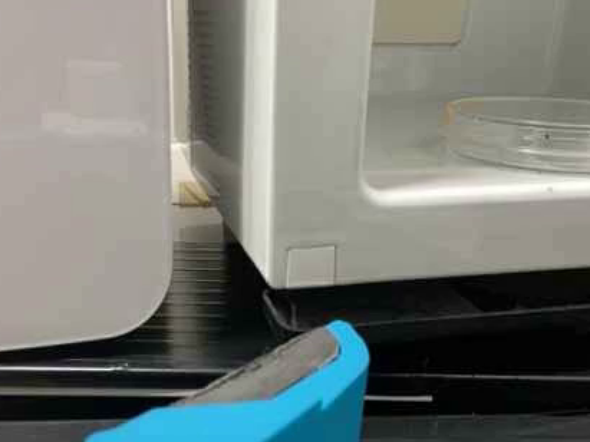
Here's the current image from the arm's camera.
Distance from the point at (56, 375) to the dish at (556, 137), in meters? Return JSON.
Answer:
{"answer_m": 0.235}
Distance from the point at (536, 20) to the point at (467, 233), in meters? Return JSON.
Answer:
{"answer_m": 0.351}
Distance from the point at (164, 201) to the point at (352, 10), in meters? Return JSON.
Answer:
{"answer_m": 0.101}
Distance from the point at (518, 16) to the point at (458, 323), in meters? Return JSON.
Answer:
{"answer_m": 0.364}
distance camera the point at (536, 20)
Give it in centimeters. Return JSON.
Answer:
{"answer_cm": 54.4}
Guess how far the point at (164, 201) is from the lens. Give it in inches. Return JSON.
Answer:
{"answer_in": 10.1}
